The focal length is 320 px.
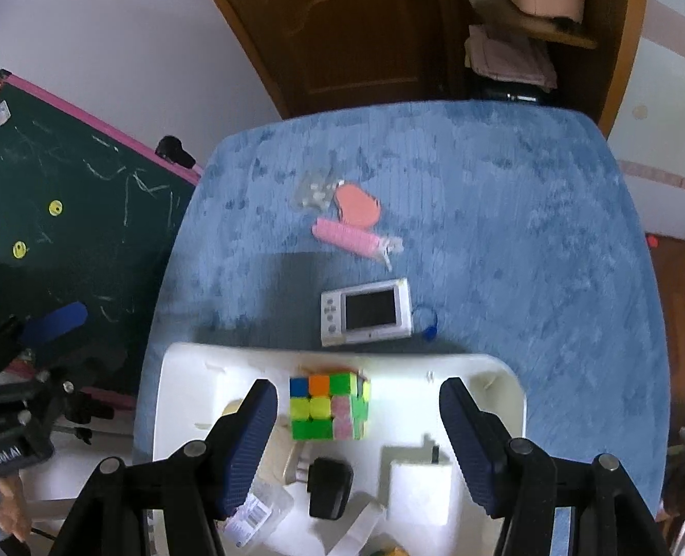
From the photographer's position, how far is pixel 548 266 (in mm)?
277

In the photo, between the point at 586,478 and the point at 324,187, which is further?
the point at 324,187

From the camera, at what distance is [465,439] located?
0.081 m

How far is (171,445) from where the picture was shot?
250 mm

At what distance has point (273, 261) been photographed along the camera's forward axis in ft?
1.241

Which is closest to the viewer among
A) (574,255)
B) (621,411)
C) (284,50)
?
(621,411)

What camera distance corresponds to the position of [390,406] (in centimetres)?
27.0

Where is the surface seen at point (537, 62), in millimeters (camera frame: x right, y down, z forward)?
(579, -682, 668)

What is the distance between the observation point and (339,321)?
30.0 cm

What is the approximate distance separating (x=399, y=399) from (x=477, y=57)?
998mm

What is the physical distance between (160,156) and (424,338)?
63.7 centimetres

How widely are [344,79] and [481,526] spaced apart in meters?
1.539

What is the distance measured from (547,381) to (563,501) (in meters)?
0.227

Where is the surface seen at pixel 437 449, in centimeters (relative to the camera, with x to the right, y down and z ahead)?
(7.7, 14.0, 22.4)

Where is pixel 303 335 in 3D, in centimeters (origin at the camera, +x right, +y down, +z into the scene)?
(-4.1, 6.0, 32.7)

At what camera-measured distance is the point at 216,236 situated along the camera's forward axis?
0.429m

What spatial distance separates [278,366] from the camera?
0.953ft

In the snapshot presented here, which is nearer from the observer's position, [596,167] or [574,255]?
[574,255]

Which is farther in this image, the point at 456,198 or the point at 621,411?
the point at 456,198

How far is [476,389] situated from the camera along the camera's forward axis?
0.822 feet

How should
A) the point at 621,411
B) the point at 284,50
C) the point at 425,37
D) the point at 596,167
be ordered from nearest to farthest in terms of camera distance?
1. the point at 621,411
2. the point at 596,167
3. the point at 425,37
4. the point at 284,50

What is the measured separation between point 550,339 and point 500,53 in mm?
948

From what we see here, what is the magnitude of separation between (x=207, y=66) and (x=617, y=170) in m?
1.267
